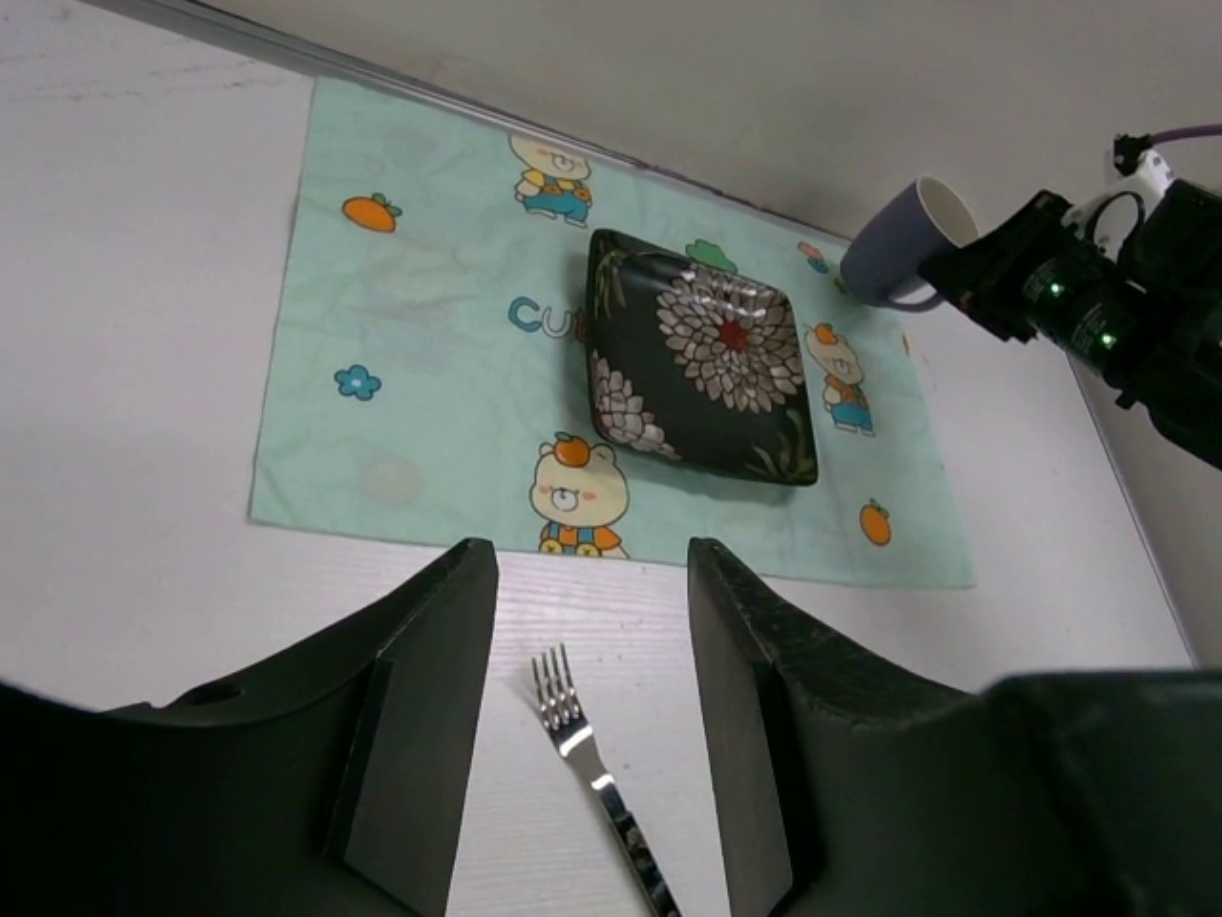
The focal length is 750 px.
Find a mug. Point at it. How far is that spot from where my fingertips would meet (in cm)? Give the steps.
Where the fingertips would meet: at (587, 550), depth ≈ 14.9 cm
Mug: at (927, 220), depth ≈ 61.0 cm
Ahead = object depth − fingertip depth = 61.0 − 14.9 = 46.1 cm
Right of the fingertips ≈ 26.1 cm
Down from the fingertips ≈ -22.0 cm
Total distance = √(ahead² + right² + down²) = √(46.1² + 26.1² + (-22.0)²) = 57.4 cm
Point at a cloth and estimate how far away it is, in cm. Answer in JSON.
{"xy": [426, 411], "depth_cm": 46.3}
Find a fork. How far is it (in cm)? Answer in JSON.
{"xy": [566, 725], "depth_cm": 41.9}
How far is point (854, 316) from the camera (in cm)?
71.3
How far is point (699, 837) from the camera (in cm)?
42.8
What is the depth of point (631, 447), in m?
0.50
